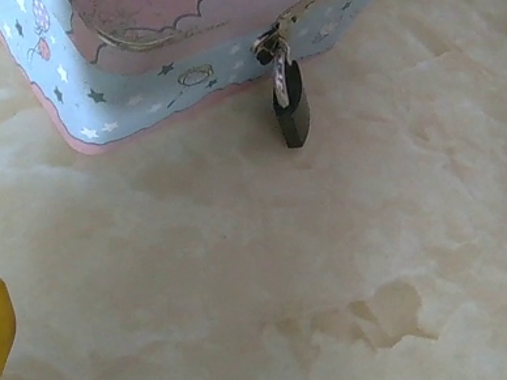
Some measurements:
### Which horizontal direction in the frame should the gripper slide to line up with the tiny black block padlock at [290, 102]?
right

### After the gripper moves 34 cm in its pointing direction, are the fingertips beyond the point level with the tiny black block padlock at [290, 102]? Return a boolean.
true

